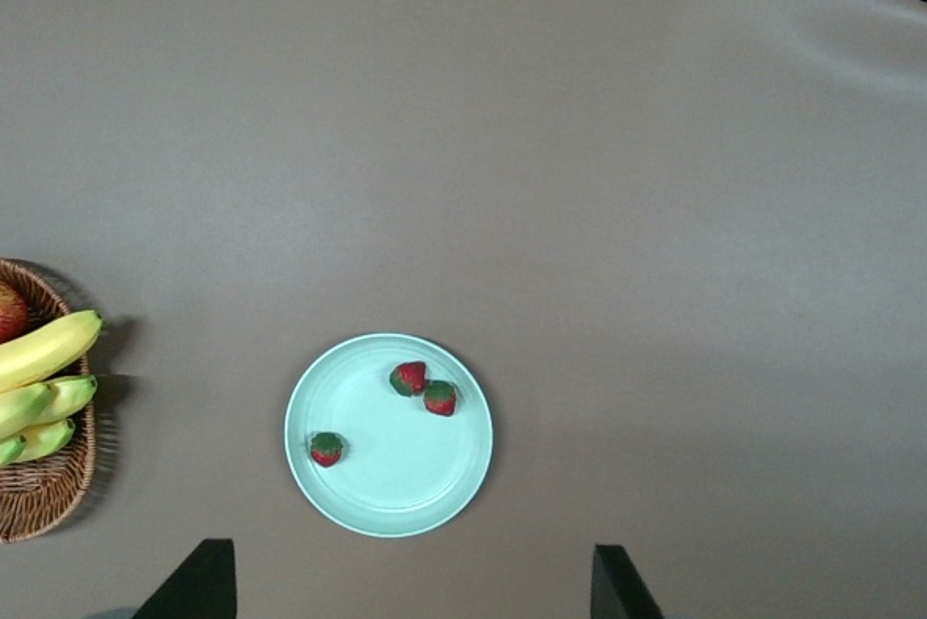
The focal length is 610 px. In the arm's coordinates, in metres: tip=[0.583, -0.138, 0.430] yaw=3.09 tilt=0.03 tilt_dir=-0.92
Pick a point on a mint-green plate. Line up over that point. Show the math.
Mint-green plate: at (411, 467)
Spot straight below the gripper: (450, 385)
Error right in the picture ~ -0.041 m
Error up in the picture ~ -0.083 m
Picture right, in the arm's axes = (cos(yaw), sin(yaw)) = (cos(3.09), sin(3.09)) = (-0.999, 0.052)
Picture up, in the arm's axes = (-sin(yaw), cos(yaw)) = (-0.052, -0.999)
Move = error right * picture right + error up * picture up = -0.041 * (-0.999, 0.052) + (-0.083) * (-0.052, -0.999) = (0.045, 0.081) m
Goal = tip + move = (0.583, -0.138) + (0.045, 0.081) = (0.628, -0.057) m
Distance to move = sqrt(0.045**2 + 0.081**2) = 0.093 m
Already lined up (within 0.02 m)? 0.093 >= 0.02, so no
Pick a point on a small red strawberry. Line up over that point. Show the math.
Small red strawberry: at (407, 378)
Spot straight below the gripper: (450, 385)
Error right in the picture ~ -0.039 m
Error up in the picture ~ 0.008 m
Picture right, in the arm's axes = (cos(yaw), sin(yaw)) = (cos(3.09), sin(3.09)) = (-0.999, 0.052)
Picture up, in the arm's axes = (-sin(yaw), cos(yaw)) = (-0.052, -0.999)
Move = error right * picture right + error up * picture up = -0.039 * (-0.999, 0.052) + 0.008 * (-0.052, -0.999) = (0.039, -0.010) m
Goal = tip + move = (0.583, -0.138) + (0.039, -0.010) = (0.622, -0.148) m
Distance to move = sqrt(0.039**2 + (-0.010)**2) = 0.040 m
Already lined up (within 0.02 m)? 0.040 >= 0.02, so no
